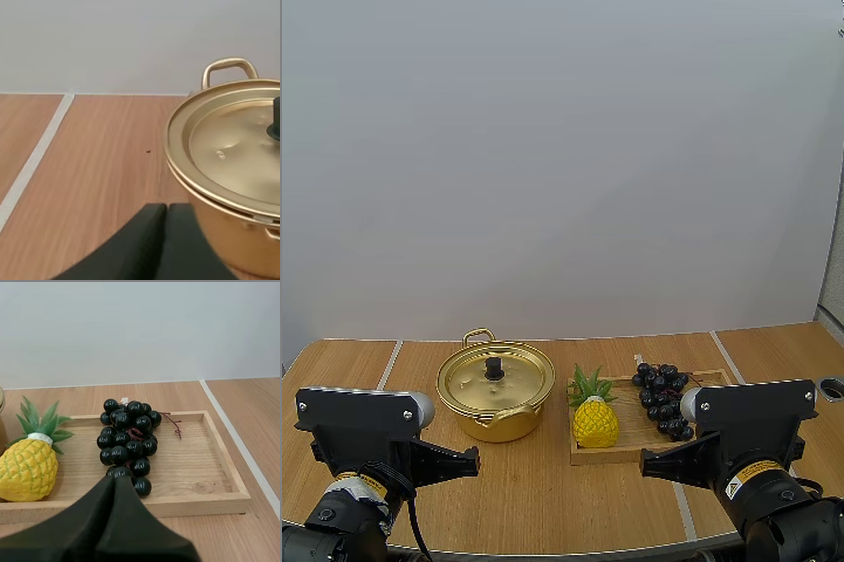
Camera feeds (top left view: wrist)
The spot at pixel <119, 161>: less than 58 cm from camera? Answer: yes
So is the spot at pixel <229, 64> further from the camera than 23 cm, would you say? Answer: yes
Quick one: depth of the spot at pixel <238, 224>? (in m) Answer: 0.236
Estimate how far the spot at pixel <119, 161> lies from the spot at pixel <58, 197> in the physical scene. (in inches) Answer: 2.6
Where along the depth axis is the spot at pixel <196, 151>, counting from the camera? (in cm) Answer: 27.9
